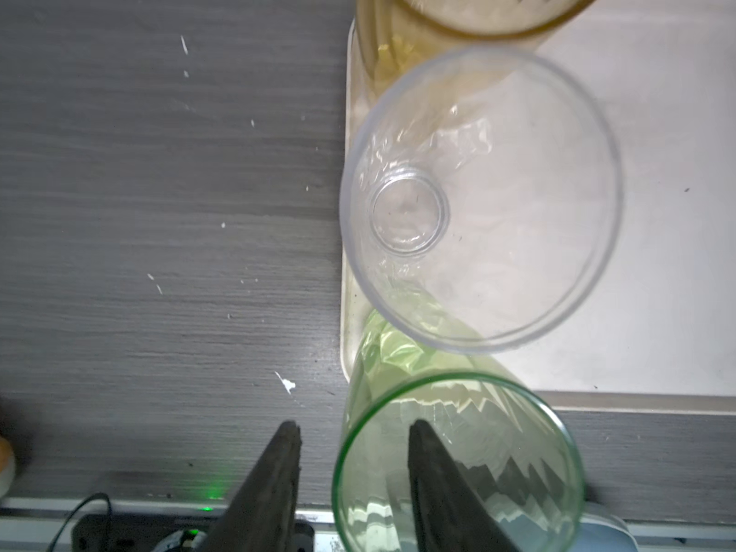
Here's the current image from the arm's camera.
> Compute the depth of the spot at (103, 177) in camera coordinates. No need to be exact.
213 mm.
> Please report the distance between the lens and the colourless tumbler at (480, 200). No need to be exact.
230 mm.
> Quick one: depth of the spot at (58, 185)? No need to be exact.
211 mm.
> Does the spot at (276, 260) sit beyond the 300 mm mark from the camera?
No.
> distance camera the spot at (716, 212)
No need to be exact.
242 mm.
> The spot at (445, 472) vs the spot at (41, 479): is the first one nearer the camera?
Yes.
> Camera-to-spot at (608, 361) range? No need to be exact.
256 mm.
